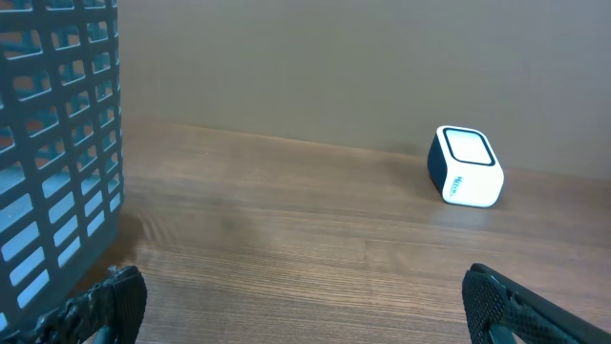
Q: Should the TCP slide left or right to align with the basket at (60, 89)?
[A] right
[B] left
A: B
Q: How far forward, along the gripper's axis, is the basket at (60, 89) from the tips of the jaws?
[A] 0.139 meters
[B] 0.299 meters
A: A
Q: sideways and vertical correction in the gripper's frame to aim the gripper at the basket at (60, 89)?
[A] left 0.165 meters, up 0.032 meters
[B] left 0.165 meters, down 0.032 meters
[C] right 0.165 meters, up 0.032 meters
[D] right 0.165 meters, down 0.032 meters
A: A
